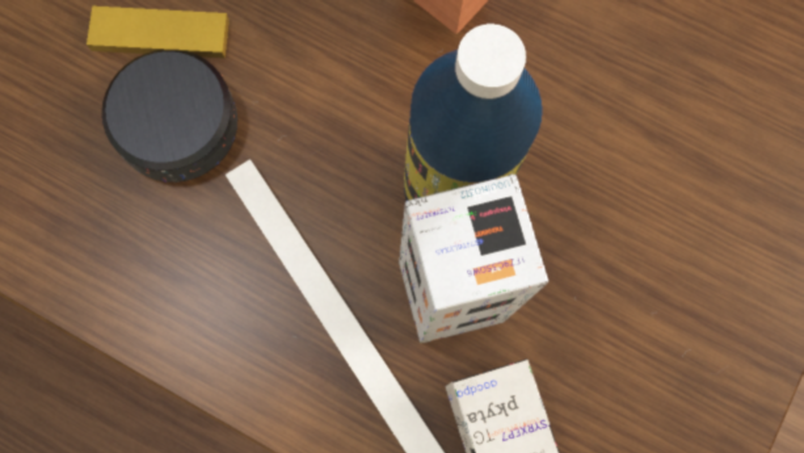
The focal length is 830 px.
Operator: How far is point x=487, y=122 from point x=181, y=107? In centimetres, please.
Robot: 23.5
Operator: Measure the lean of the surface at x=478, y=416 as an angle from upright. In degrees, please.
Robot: 90
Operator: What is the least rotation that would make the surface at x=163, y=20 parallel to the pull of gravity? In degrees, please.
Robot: 90
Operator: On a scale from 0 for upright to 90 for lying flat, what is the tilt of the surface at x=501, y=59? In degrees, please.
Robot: 90
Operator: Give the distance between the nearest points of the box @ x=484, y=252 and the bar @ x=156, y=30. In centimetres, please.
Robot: 19.2
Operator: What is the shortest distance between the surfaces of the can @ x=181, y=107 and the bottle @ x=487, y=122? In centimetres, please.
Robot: 11.9
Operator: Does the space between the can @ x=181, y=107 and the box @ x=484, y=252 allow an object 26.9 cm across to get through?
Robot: No.
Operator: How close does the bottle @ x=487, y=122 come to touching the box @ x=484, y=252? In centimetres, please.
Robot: 0.8
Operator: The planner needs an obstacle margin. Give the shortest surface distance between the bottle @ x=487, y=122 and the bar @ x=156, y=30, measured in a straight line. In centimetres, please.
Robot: 15.2
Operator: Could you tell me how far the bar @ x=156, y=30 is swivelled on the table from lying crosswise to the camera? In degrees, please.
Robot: 3
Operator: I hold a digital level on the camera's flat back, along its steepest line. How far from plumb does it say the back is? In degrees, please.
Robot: 76
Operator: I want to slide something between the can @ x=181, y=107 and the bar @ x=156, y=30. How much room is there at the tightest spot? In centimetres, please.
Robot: 0.9
